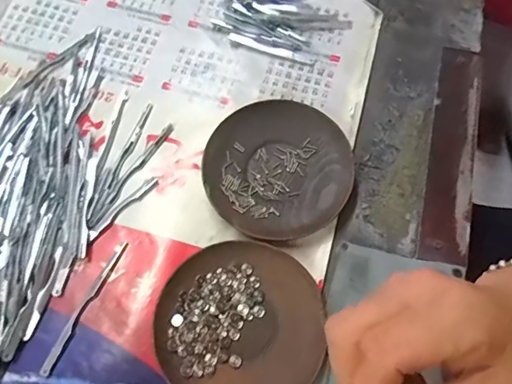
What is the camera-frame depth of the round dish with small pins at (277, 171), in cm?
35.7
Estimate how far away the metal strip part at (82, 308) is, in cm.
32.1
